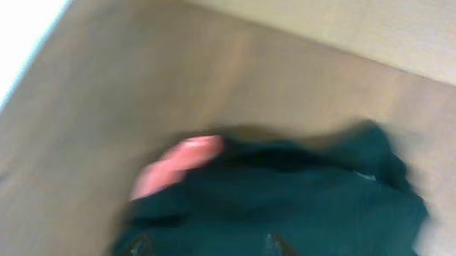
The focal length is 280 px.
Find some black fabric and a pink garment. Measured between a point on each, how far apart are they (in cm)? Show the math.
Black fabric: at (329, 198), depth ≈ 31.4 cm
Pink garment: at (188, 155), depth ≈ 35.2 cm
Difference across the image ≈ 16.9 cm
Depth difference = 35.2 - 31.4 = 3.8 cm
Straight-line distance = sqrt(difference across the image^2 + depth difference^2) = sqrt(16.9^2 + 3.8^2) = 17.3 cm
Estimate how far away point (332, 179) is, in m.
0.32
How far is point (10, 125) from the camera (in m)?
0.43
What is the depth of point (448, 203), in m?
0.30
